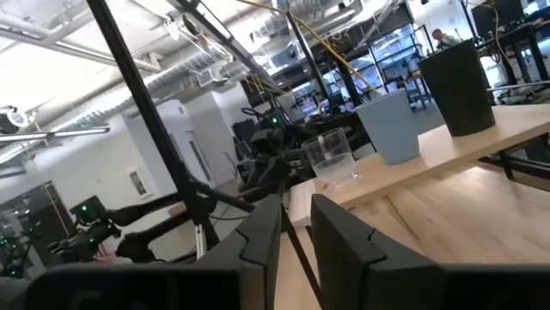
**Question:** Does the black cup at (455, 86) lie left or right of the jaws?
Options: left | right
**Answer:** right

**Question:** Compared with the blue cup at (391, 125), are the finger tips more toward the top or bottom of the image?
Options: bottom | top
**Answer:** bottom

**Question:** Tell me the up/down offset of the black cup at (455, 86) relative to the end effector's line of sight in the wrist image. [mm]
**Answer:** up by 9 millimetres

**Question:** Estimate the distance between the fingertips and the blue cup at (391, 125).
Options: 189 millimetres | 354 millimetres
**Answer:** 354 millimetres

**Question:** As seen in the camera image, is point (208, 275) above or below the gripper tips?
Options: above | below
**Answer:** below

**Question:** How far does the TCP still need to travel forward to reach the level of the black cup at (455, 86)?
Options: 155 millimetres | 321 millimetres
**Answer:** 321 millimetres

